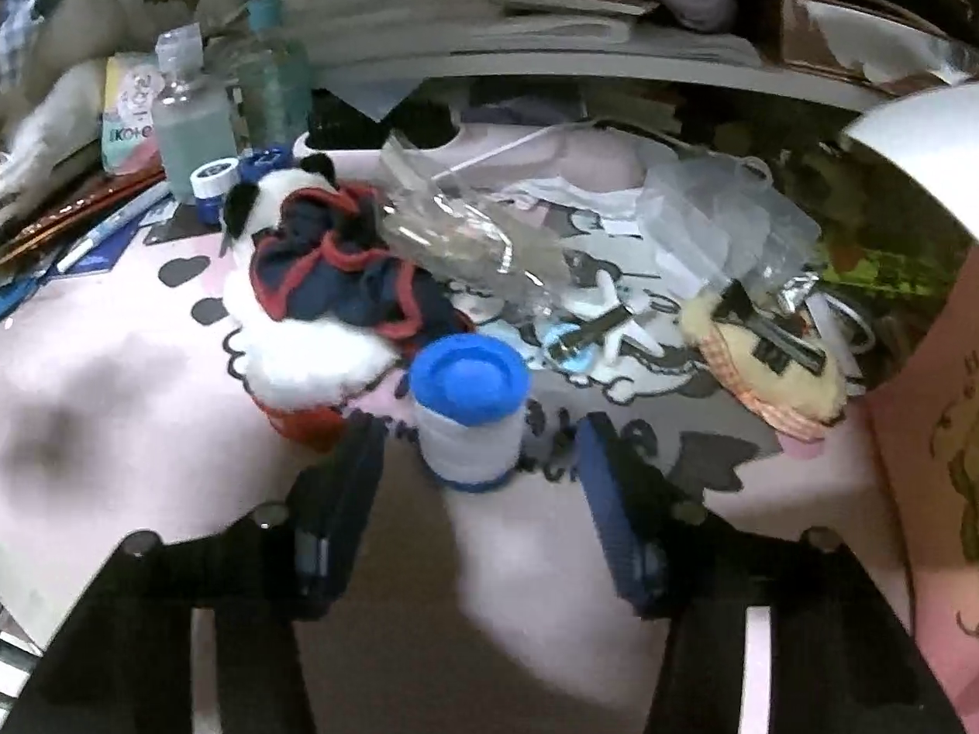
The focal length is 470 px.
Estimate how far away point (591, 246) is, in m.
0.22
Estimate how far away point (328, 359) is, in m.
0.13
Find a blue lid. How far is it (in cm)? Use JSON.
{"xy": [470, 377], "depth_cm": 11.8}
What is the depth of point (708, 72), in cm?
20.7
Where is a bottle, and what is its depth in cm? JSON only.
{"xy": [194, 132], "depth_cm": 21.7}
